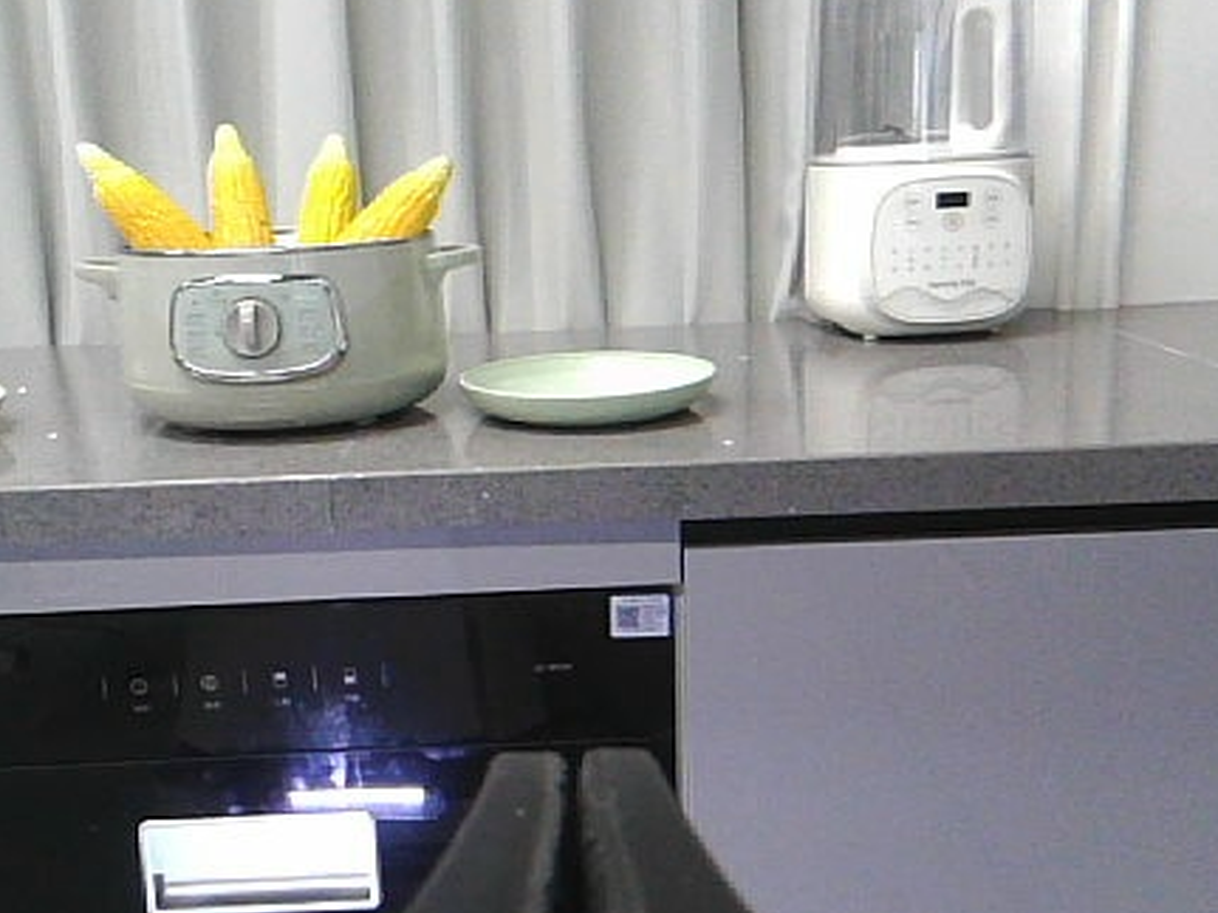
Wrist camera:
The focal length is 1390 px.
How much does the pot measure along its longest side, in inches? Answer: 9.2
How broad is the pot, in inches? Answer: 4.9
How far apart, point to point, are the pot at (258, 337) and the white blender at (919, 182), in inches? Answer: 25.4
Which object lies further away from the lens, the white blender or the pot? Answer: white blender
